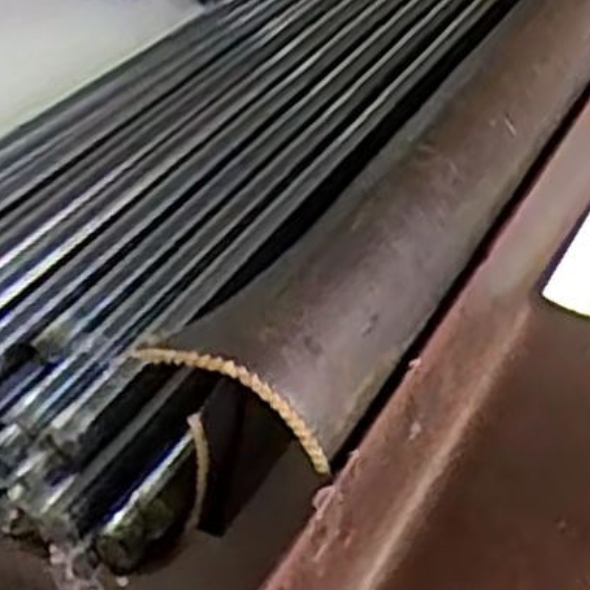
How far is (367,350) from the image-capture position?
286mm

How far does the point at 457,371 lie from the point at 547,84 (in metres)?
0.129

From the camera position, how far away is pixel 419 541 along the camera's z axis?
0.292 metres

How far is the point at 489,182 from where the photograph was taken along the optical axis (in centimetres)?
34.3

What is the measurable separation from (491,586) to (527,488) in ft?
0.114

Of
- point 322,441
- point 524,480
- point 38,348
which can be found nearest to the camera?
point 322,441

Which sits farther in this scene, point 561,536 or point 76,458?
point 76,458

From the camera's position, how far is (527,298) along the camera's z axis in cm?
36.4

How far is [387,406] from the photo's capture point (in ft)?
0.928

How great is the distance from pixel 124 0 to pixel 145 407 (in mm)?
405

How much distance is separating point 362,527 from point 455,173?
0.118m

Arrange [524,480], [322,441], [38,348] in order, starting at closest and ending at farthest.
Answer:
[322,441], [524,480], [38,348]

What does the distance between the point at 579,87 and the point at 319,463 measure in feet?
0.680

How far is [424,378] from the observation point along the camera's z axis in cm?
29.5

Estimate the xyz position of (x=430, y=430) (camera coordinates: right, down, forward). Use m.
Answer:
(0.040, 0.040, 0.308)

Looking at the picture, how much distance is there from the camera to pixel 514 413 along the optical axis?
328mm

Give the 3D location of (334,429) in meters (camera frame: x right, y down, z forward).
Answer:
(0.010, 0.035, 0.271)

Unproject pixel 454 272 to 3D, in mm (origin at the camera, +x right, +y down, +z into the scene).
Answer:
(48, -7, 317)

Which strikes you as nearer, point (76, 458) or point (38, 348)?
point (76, 458)

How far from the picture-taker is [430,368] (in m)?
0.297

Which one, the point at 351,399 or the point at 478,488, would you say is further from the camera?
the point at 478,488

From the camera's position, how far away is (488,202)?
339mm

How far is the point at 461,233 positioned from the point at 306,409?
0.088 metres
